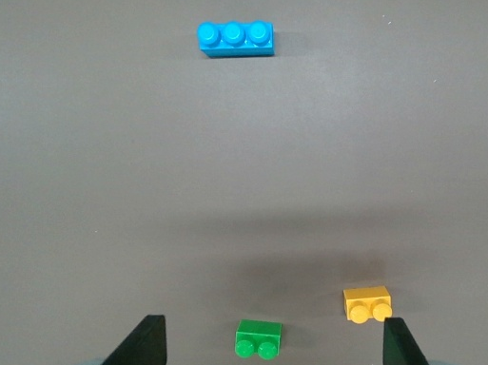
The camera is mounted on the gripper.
Prompt: Measured only along the gripper's pointing direction, how far away from the fingertips is the yellow block?
Response: about 335 millimetres

Prompt: On which side, left or right, of the fingers is the yellow block?
Response: right

